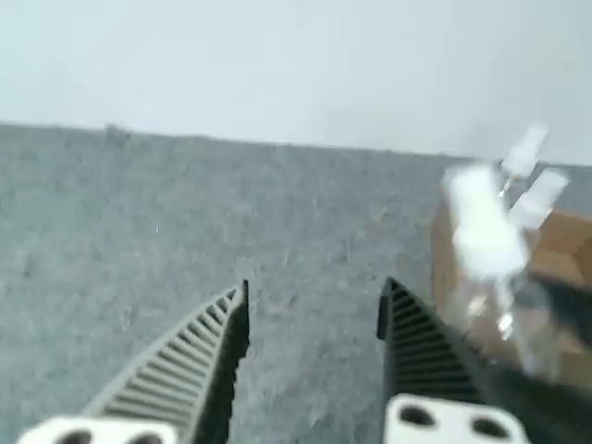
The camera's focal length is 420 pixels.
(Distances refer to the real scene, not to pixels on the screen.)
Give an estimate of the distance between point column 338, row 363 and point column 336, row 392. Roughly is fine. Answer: About 2 centimetres apart.
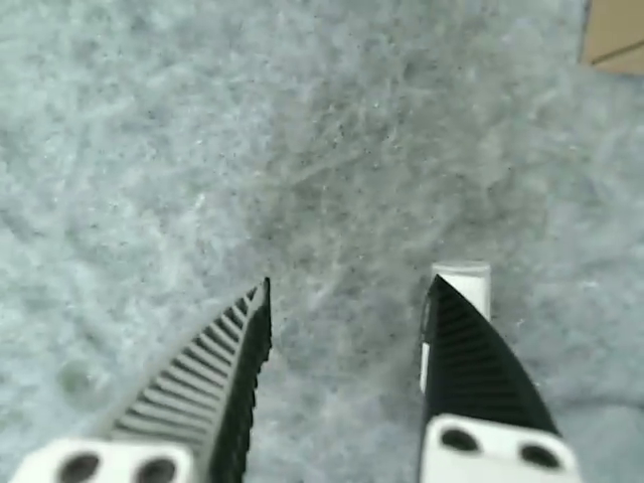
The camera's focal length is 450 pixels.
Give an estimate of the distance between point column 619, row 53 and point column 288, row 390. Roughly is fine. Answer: About 14 centimetres apart.
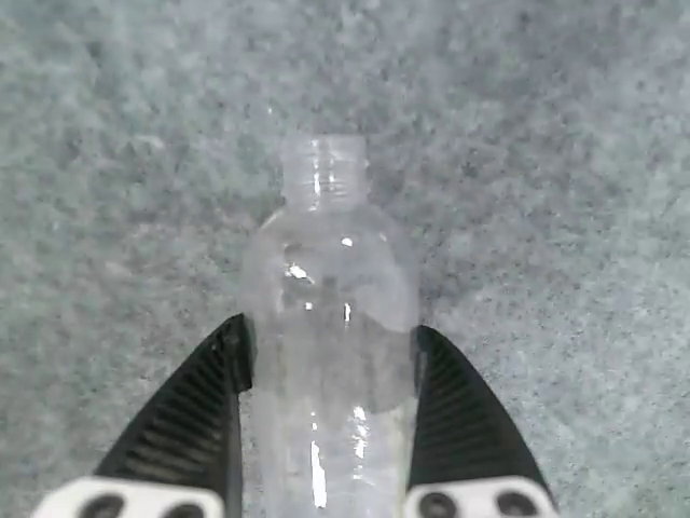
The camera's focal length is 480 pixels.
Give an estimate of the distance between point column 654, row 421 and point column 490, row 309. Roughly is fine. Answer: About 8 centimetres apart.
